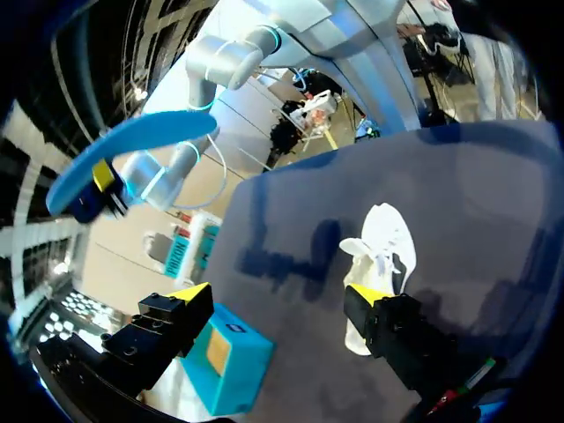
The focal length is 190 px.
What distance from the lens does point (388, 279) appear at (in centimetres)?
23.1

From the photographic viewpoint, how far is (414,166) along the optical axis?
356 mm

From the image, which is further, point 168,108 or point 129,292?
point 129,292

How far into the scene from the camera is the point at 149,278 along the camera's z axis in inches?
73.90

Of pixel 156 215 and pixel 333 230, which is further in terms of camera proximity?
pixel 156 215

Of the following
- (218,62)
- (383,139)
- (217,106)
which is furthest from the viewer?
(217,106)

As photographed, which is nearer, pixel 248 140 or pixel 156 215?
pixel 156 215

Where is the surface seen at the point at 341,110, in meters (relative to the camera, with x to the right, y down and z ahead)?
(0.792, -1.367, 2.048)

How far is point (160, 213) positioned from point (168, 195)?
1.890 meters

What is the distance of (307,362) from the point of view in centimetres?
34.1

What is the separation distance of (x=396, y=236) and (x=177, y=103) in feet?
6.713

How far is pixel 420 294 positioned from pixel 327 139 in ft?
6.726

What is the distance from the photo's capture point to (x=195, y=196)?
201.1 cm

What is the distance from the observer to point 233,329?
0.456m

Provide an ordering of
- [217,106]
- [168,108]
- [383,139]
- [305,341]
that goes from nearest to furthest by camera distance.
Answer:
[305,341], [383,139], [168,108], [217,106]

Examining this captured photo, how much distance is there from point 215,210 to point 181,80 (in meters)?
1.589

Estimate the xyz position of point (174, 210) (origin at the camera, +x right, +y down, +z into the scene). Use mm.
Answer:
(-1264, -69, 1982)

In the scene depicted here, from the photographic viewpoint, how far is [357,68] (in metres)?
0.486

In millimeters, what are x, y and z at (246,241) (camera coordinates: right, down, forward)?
(-141, 107, 759)

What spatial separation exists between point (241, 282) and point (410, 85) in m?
1.080

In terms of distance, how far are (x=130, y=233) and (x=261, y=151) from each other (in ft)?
6.791

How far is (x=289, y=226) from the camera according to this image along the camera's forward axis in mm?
605

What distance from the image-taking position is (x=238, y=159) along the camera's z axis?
2.327m
